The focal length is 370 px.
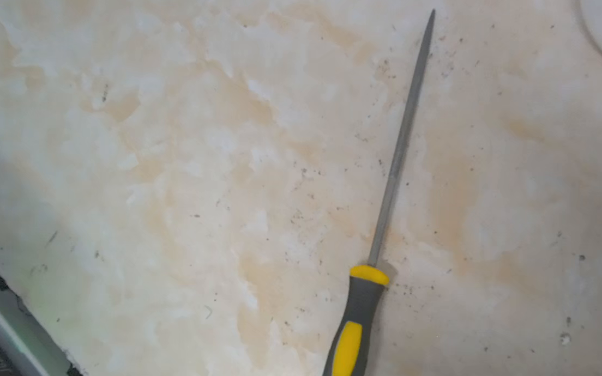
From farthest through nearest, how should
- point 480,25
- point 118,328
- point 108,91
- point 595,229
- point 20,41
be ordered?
point 20,41
point 108,91
point 118,328
point 480,25
point 595,229

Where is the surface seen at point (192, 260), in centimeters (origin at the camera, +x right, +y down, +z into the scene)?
(-5.0, 3.3, 18.4)

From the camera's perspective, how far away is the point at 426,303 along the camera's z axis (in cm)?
14.2

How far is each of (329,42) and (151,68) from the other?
0.10 meters

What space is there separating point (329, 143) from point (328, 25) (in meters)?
0.06

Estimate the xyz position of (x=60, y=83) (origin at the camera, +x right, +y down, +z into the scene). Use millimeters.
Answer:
(-128, -50, 238)

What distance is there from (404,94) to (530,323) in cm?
10.7

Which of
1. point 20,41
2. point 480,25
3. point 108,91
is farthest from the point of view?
point 20,41

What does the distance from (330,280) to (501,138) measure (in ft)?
0.31

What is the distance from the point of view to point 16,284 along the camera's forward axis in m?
0.21

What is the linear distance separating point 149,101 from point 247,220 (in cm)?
8.3

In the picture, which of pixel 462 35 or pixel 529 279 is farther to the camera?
pixel 462 35

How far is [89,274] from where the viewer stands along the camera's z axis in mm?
201

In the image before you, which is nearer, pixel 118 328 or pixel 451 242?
pixel 451 242

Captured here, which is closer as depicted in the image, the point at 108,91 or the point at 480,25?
the point at 480,25

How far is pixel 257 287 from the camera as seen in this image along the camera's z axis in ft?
0.56

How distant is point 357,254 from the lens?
157mm

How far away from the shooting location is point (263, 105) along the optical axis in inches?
7.58

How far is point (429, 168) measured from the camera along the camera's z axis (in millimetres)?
156

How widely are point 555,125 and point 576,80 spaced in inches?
0.79

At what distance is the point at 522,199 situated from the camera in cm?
14.0

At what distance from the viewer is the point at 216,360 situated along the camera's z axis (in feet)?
0.55

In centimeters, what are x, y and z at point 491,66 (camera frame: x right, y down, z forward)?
(8.4, -5.0, 15.9)
